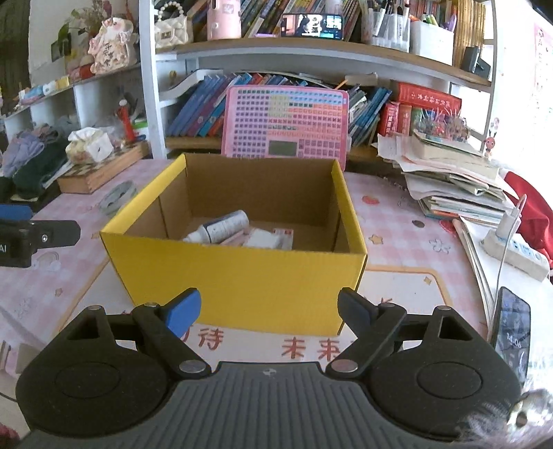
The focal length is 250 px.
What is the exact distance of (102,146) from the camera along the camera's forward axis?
0.593 metres

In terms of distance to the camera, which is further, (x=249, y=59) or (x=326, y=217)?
(x=249, y=59)

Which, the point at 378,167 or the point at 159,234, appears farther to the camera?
the point at 378,167

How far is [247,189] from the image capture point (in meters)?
0.403

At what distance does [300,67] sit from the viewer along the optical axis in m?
0.704

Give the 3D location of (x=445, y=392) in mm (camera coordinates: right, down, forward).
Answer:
(38, 35, 37)

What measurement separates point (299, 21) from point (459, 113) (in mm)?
522

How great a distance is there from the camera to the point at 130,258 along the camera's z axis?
8.77 inches

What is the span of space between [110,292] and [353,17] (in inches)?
30.93

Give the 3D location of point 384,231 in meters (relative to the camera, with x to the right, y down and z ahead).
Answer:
(0.205, 0.003, 0.419)

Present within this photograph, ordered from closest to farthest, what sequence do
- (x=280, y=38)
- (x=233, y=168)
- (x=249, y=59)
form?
(x=233, y=168), (x=280, y=38), (x=249, y=59)

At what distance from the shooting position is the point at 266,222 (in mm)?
433

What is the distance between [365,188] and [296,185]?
9.66 inches

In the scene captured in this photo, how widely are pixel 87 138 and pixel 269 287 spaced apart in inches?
27.02

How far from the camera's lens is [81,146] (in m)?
0.552

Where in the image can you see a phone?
(511, 332)

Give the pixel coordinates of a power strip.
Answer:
(515,249)

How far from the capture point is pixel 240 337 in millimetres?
260

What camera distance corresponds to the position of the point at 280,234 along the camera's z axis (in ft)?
1.245
